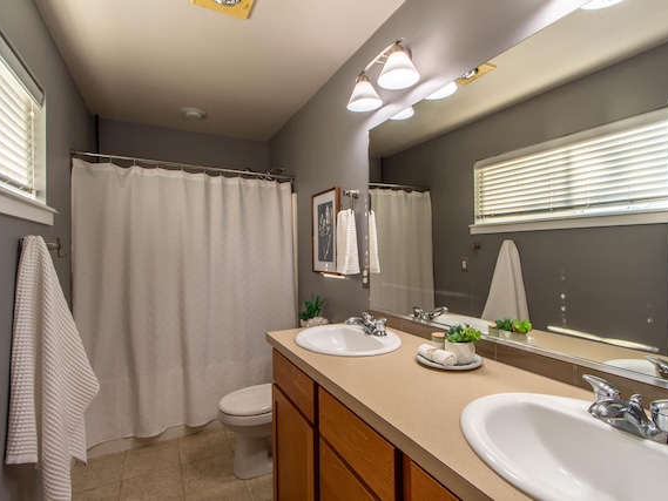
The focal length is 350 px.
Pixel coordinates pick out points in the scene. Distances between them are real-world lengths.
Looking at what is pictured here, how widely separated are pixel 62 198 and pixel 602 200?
2.52 meters

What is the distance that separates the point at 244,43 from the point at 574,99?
1.68 meters

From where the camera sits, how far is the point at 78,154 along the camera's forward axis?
222cm

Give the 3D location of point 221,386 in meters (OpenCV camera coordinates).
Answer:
(-0.84, 1.02, 2.63)

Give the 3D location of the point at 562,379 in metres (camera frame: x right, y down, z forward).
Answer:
(0.65, 0.37, 0.96)

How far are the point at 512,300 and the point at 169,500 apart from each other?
199 centimetres

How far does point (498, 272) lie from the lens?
1227mm

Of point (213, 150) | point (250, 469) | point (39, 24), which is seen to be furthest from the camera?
point (213, 150)

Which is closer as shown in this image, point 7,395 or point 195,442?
point 7,395

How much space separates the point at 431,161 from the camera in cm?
152

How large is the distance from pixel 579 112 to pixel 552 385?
0.78m

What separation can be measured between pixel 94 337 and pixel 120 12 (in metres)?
1.86

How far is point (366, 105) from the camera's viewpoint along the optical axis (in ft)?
5.61

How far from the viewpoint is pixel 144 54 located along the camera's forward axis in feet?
6.71

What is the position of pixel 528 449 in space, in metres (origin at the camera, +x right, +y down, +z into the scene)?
(0.44, 0.45, 0.76)

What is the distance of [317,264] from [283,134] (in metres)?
1.36

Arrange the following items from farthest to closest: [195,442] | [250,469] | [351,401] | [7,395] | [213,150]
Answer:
[213,150] > [195,442] > [250,469] > [7,395] > [351,401]

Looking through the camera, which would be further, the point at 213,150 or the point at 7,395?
the point at 213,150

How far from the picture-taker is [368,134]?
1.87m

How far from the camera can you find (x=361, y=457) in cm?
91

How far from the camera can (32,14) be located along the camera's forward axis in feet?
4.98

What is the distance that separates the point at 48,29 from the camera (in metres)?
1.75

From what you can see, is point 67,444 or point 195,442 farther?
point 195,442
